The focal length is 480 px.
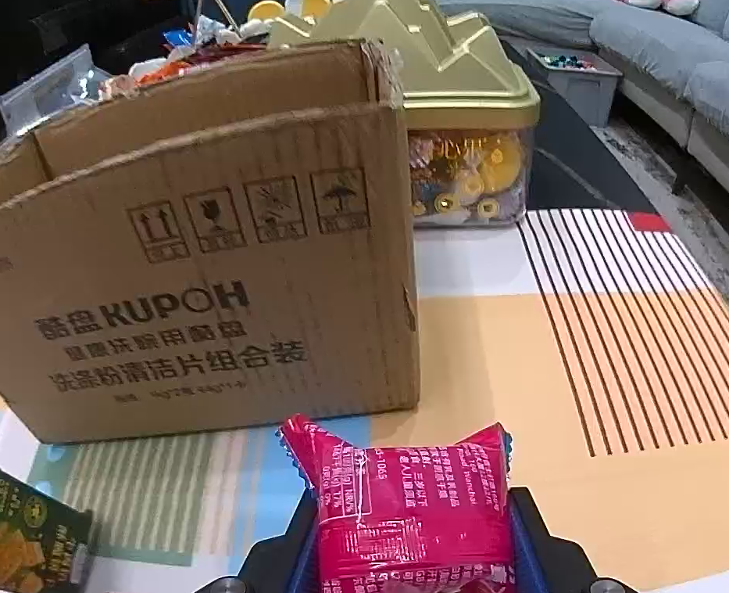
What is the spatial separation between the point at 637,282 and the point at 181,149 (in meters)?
0.29

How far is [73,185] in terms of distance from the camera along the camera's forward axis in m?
0.14

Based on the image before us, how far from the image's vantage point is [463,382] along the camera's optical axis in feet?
0.81

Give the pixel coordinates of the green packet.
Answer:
[14, 539]

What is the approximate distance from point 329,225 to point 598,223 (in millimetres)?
265

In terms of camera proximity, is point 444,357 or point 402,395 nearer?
point 402,395

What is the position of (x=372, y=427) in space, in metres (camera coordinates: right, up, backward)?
(0.003, -0.064, -0.232)

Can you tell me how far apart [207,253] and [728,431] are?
0.870 ft

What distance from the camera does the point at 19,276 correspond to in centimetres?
16.1

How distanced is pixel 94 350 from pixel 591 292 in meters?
0.29

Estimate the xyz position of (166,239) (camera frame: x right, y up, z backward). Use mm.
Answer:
(-70, 22, -160)

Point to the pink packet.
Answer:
[414,527]

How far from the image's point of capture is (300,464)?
0.10 meters

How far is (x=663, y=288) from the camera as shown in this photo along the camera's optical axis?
0.28 m

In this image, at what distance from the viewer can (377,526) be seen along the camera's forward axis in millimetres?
86

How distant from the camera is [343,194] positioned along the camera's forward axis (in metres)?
0.15

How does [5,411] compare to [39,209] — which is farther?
[5,411]

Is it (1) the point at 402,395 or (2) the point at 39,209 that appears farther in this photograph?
(1) the point at 402,395

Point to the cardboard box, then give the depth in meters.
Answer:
(190,269), 0.169 meters

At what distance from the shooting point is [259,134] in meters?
0.14
